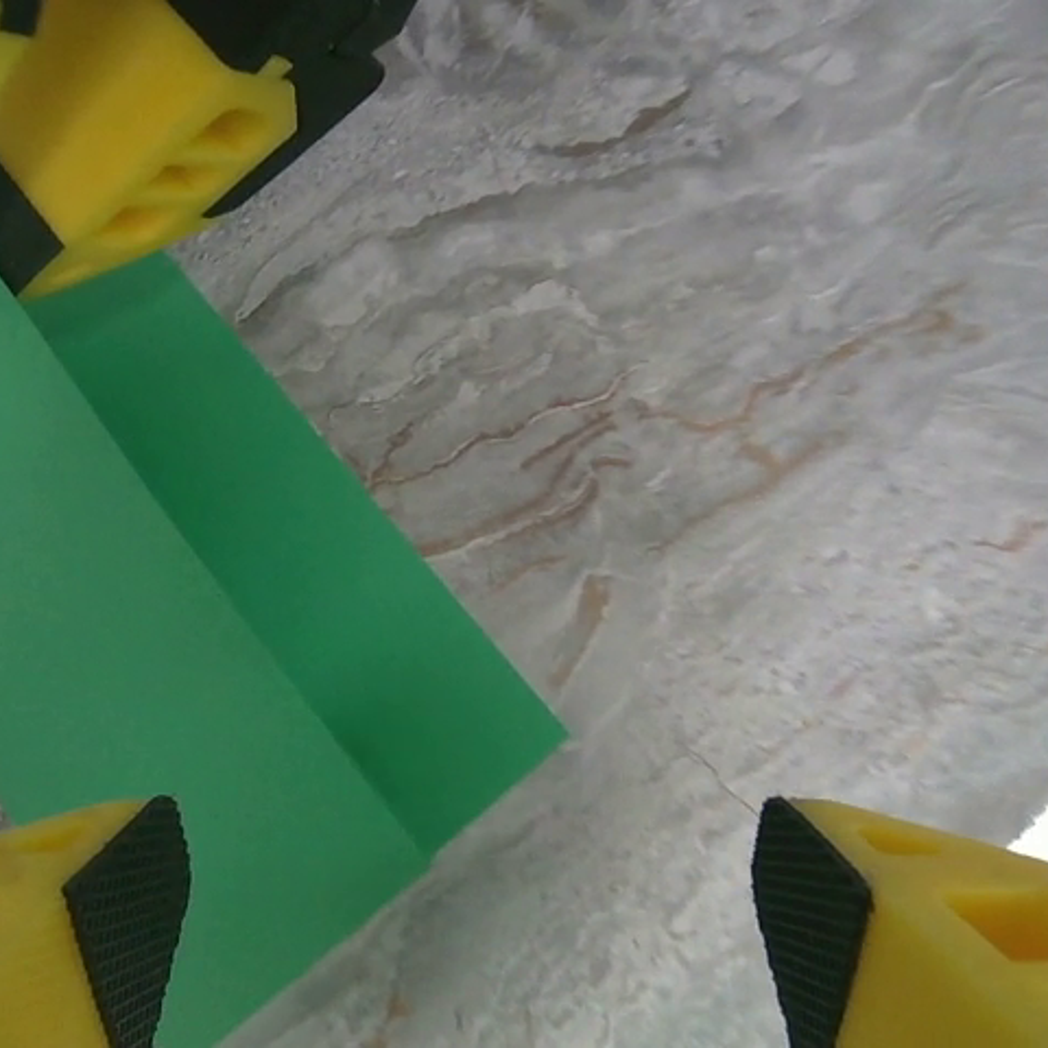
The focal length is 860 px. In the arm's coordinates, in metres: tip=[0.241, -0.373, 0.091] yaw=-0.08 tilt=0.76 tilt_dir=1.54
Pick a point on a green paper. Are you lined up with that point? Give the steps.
Green paper: pixel (356, 621)
Going straight down, the gripper lands at: (489, 826)
Offset right in the image: about -0.025 m
Offset up in the image: about 0.040 m
Image right, in the arm's axes = (cos(yaw), sin(yaw)) = (cos(-0.08), sin(-0.08)) = (0.997, -0.080)
Image up, in the arm's axes = (-sin(yaw), cos(yaw)) = (0.080, 0.997)
Move = offset right * image right + offset up * image up = -0.025 * (0.997, -0.080) + 0.040 * (0.080, 0.997) = (-0.022, 0.042) m
New position = tip + move = (0.241, -0.373) + (-0.022, 0.042) = (0.219, -0.331) m
Distance to move = sqrt((-0.022)^2 + 0.042^2) = 0.047 m
Lined up (within 0.02 m)? 0.047 >= 0.02, so no
